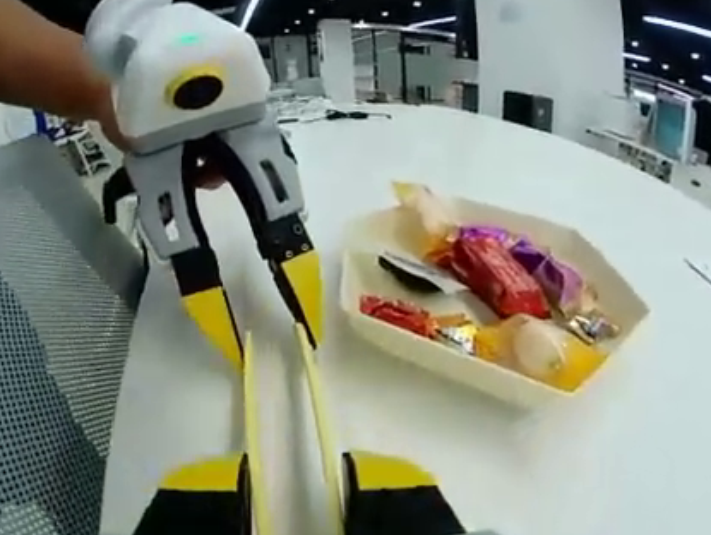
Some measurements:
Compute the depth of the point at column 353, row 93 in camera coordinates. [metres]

Depth: 5.670 metres.

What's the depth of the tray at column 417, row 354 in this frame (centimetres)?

Depth: 16.6 centimetres.

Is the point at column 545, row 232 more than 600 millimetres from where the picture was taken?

No

